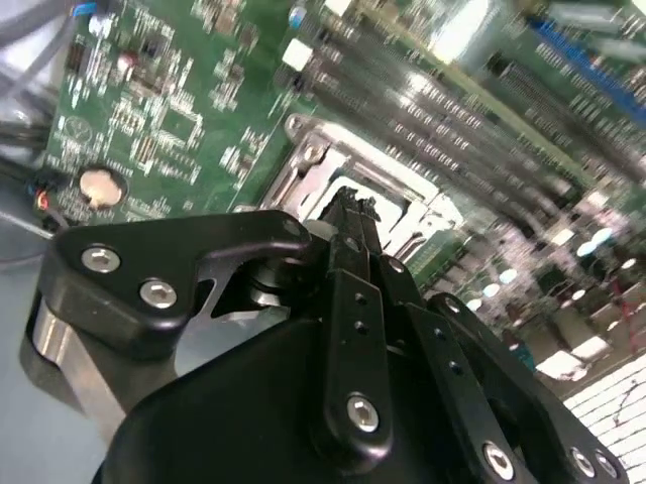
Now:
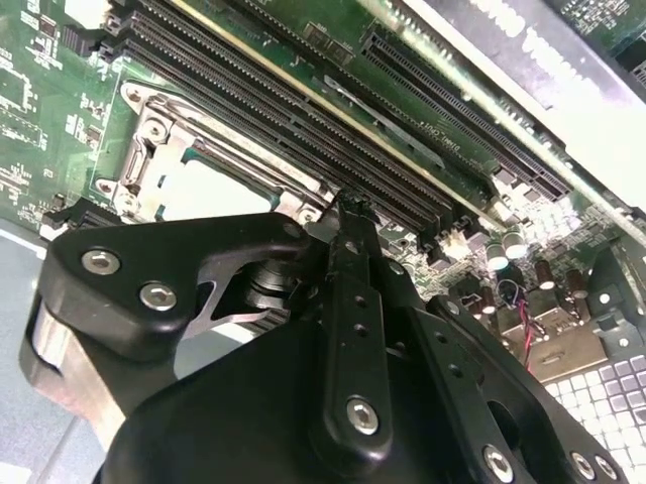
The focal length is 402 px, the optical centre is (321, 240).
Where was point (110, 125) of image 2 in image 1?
[263, 154]
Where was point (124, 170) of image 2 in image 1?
[269, 194]
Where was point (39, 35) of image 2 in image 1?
[226, 80]
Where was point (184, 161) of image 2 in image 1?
[331, 180]
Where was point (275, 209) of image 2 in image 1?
[402, 218]
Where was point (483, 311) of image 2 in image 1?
[574, 296]
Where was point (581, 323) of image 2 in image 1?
out of view
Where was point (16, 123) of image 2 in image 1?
[174, 159]
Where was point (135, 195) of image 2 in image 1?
hidden
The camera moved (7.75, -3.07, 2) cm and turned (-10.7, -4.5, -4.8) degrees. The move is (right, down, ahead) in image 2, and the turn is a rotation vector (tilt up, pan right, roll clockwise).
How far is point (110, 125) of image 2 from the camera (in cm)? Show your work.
In image 1: (263, 154)
Lens distortion: small
Without the rotation = (263, 154) rotated by (10.7, 4.5, 4.8) degrees = (303, 69)
Parallax in x = 303 - 110 = 193 px
Pixels from centre = 303 - 321 = -18 px
Depth = (focal length · move right - pixels from centre · move ahead) / parallax = (402 · 7.75 - (-18) · 2) / 193 = (3115.5 - (-36)) / 193 = 3151.5 / 193 = 16.3 cm
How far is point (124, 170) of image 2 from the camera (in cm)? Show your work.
In image 1: (269, 194)
Lens distortion: small
Without the rotation = (269, 194) rotated by (10.7, 4.5, 4.8) degrees = (307, 113)
Parallax in x = 307 - 124 = 183 px
Pixels from centre = 307 - 321 = -14 px
Depth = (focal length · move right - pixels from centre · move ahead) / parallax = (402 · 7.75 - (-14) · 2) / 183 = (3115.5 - (-28)) / 183 = 3143.5 / 183 = 17.2 cm
